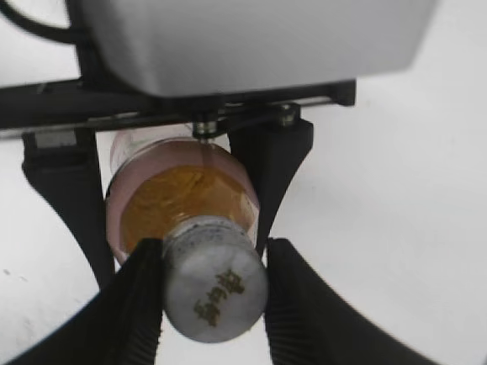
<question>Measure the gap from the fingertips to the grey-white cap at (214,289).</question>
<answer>20 millimeters</answer>
